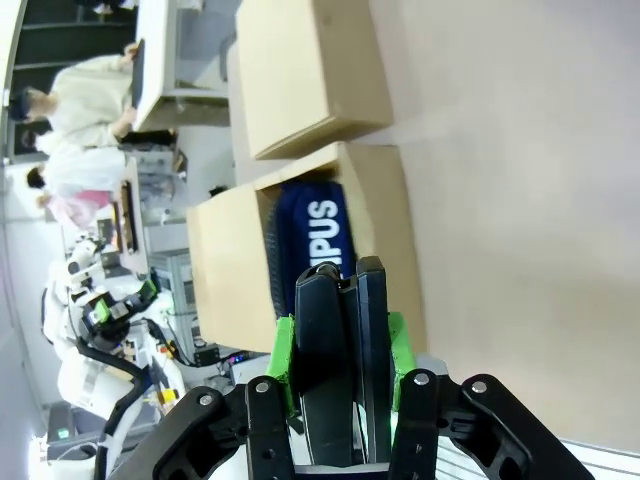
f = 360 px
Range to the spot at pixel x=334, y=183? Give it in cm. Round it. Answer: About 46 centimetres from the camera.
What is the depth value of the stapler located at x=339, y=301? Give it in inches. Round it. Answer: Somewhere near 5 inches.
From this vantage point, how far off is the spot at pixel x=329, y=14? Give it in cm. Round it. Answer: The camera is 34 centimetres from the spot at pixel x=329, y=14.
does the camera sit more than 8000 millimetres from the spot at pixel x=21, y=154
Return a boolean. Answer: False
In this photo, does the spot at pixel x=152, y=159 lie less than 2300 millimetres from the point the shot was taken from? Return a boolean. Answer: False
